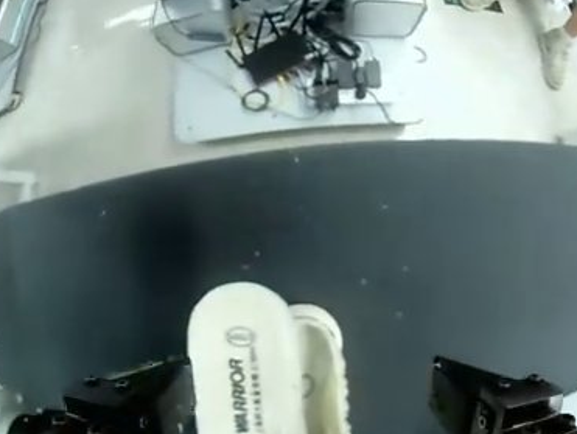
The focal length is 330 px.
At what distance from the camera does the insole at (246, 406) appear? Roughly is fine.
~17 centimetres
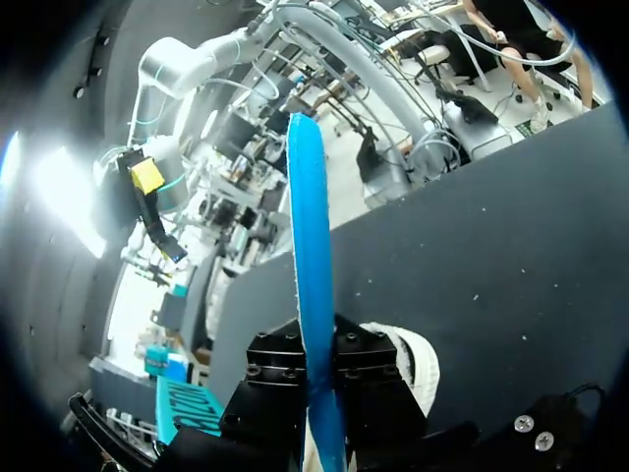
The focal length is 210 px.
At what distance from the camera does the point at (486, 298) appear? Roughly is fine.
~11 centimetres
